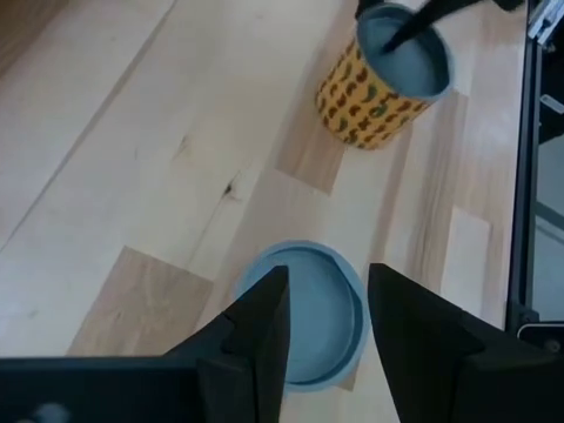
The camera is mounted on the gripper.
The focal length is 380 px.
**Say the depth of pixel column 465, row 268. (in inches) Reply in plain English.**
Along the camera's viewing axis, pixel column 465, row 268 is 9.7in out.

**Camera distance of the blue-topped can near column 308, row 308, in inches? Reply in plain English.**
The blue-topped can near column 308, row 308 appears at a camera distance of 6.9in.

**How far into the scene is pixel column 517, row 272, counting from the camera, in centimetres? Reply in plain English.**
In this image, the depth of pixel column 517, row 272 is roughly 26.1cm.

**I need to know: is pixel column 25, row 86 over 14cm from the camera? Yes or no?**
Yes.

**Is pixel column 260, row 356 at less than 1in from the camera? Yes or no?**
No.

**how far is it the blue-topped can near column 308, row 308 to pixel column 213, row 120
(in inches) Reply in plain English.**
The distance separating the blue-topped can near column 308, row 308 and pixel column 213, row 120 is roughly 4.7in.

